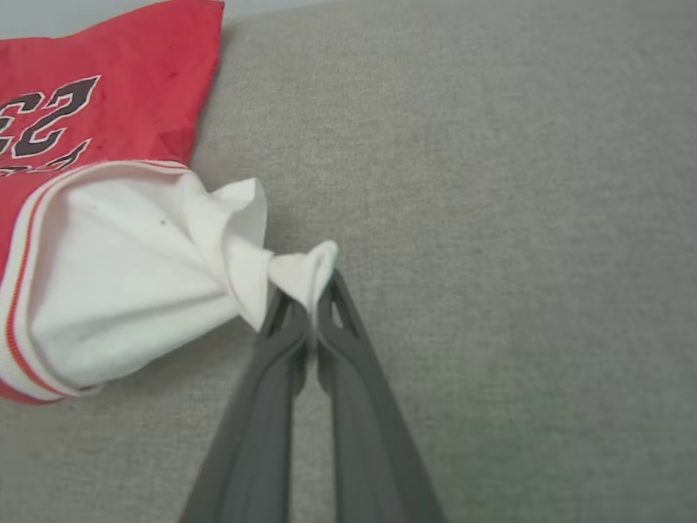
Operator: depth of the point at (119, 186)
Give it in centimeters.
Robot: The camera is 12.1 cm from the point at (119, 186).
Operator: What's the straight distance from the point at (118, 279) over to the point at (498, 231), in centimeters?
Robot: That's roughly 14.9 cm.
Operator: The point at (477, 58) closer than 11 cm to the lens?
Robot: No
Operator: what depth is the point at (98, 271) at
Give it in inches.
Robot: Roughly 4.4 in from the viewpoint.
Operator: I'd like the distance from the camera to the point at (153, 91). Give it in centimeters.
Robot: 24.6 cm.
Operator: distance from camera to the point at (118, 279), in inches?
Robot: 4.4 in.
